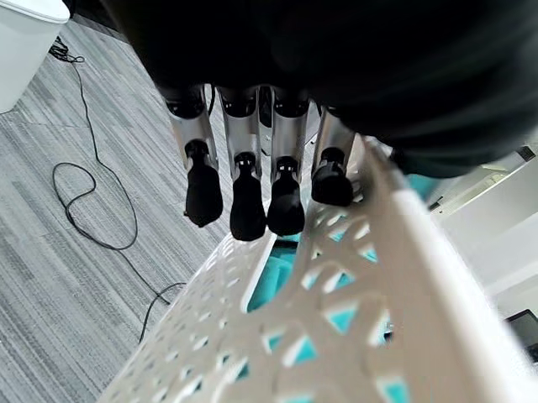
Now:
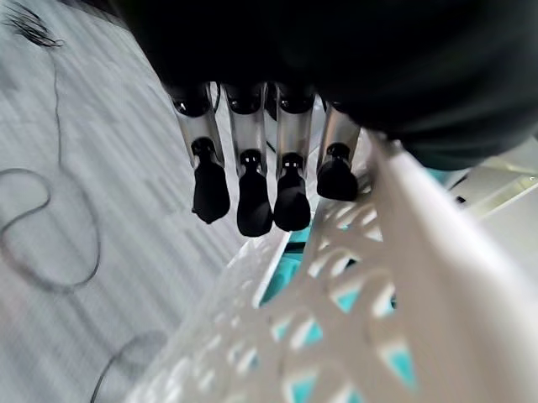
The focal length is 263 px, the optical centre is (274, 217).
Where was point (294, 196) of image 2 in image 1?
moved
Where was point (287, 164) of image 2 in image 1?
moved
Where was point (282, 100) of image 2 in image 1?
on the gripper
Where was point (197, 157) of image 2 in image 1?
moved
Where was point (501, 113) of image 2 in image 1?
on the gripper
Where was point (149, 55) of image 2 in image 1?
on the gripper
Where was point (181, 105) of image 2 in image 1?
on the gripper
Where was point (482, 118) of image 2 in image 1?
on the gripper
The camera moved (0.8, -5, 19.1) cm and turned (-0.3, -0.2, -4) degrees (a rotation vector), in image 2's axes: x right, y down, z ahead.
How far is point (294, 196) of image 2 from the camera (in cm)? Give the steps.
Match in image 1: it moved, so can't triangulate
Estimated depth ≈ 11.6 cm
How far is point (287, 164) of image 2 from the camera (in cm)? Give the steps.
Match in image 1: it moved, so can't triangulate
Estimated depth ≈ 12.0 cm
